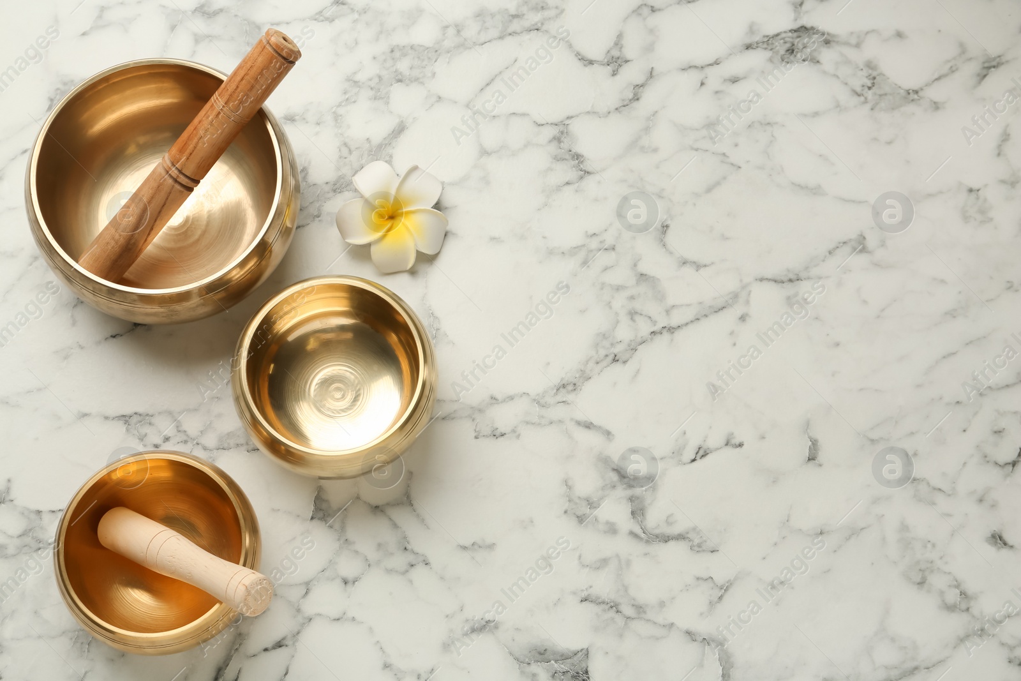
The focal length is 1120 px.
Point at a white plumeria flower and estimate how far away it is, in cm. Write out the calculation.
Location: (393, 216)
Endpoints: (357, 173), (430, 254)
Size in pixels = √((430 - 357)² + (254 - 173)²) = 109 px
Actual size ≈ 6.8 cm
Distance = focal length · actual size / size in pixels = 1120 · 6.8 / 109 = 69.9 cm
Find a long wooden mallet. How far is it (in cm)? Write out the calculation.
Location: (190, 157)
Endpoints: (94, 274), (288, 39)
Size in pixels = √((288 - 94)² + (274 - 39)²) = 305 px
Actual size ≈ 17.2 cm
Distance = focal length · actual size / size in pixels = 1120 · 17.2 / 305 = 63.2 cm
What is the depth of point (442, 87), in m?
0.731
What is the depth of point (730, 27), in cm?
74.6
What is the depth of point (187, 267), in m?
0.683
